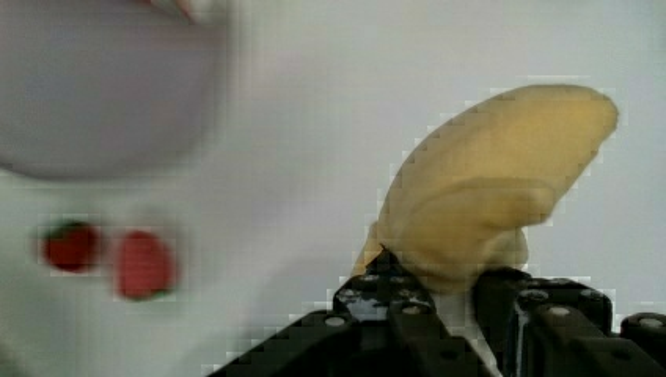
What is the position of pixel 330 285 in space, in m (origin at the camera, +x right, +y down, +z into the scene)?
(-0.007, 0.076, 0.360)

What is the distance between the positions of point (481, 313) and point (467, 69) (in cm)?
24.3

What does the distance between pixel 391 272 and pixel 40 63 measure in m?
0.340

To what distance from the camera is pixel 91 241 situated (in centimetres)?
36.7

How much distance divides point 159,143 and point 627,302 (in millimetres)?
363

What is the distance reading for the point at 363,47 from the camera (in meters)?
0.363

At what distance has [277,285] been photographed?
0.363 metres

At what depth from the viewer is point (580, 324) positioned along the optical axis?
0.356 feet

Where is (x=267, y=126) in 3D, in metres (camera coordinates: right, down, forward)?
(-0.055, -0.043, 0.367)

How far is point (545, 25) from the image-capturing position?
353mm

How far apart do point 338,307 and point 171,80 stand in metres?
0.291

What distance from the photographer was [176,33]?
1.186 ft

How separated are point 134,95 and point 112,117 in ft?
0.076

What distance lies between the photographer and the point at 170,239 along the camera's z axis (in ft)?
1.206

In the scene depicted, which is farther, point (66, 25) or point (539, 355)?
point (66, 25)

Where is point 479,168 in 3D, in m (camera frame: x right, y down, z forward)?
(0.041, -0.004, 0.141)

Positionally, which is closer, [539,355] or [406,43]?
[539,355]

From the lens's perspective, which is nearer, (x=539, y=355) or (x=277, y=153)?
(x=539, y=355)

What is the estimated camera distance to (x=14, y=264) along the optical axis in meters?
0.369

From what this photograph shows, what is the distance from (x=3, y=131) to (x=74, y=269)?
113 millimetres

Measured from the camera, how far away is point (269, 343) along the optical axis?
0.098m
